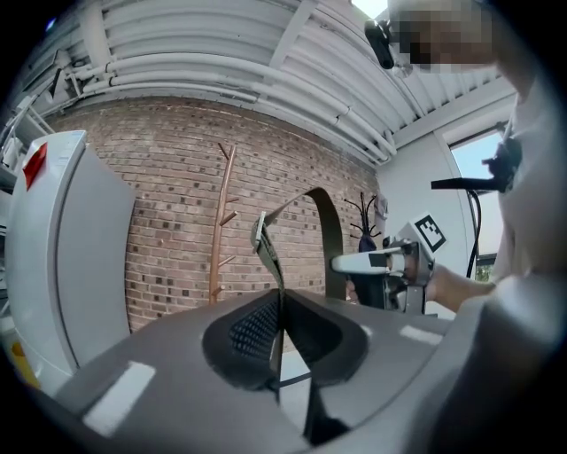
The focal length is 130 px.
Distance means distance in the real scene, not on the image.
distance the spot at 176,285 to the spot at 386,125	282.5 centimeters.
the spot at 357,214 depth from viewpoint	141.6 centimeters.
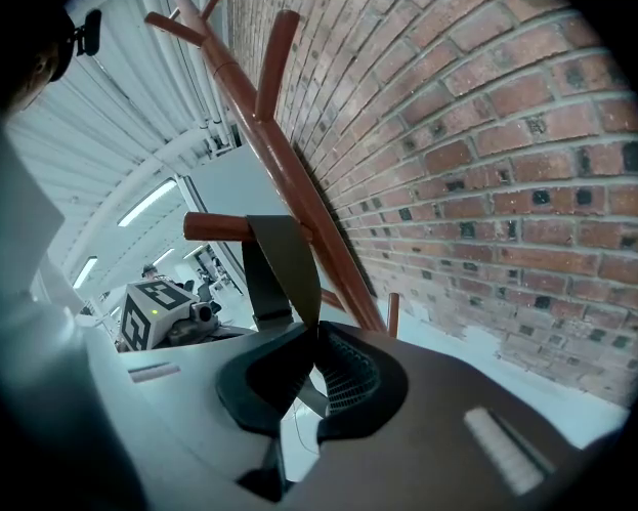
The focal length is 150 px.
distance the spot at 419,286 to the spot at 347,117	65.6 centimeters.
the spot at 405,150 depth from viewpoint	30.1 centimeters.
